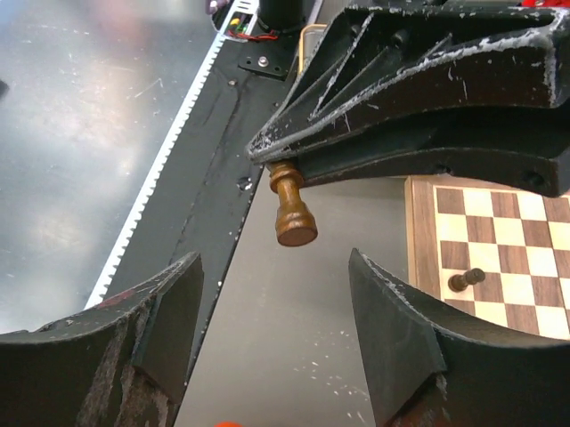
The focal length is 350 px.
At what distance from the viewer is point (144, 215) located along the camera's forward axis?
399 millimetres

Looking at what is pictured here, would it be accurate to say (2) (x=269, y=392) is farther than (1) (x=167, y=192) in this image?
No

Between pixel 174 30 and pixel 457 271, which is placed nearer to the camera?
pixel 457 271

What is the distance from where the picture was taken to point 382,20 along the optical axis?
0.431 ft

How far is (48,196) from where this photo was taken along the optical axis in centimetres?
40.9

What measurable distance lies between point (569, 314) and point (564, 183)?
1.019 feet

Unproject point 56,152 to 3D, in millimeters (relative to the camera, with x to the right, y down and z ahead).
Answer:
(-284, -80, 430)

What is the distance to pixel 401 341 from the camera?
8.7 centimetres

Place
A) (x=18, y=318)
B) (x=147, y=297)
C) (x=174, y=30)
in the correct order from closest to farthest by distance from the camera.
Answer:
(x=147, y=297)
(x=18, y=318)
(x=174, y=30)

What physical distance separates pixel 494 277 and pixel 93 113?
0.514m

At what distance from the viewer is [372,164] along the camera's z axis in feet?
0.482

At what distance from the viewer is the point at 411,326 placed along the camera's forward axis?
8.1 cm

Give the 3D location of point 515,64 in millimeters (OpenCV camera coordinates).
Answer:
(59, -39, 89)

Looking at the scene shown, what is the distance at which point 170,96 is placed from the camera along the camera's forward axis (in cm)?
46.1

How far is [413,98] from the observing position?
11.4cm

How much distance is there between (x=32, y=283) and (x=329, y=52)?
392mm

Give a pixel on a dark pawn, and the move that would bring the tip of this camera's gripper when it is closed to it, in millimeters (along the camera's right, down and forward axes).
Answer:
(468,280), offset (171, 39, 167)

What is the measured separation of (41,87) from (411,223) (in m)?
0.511
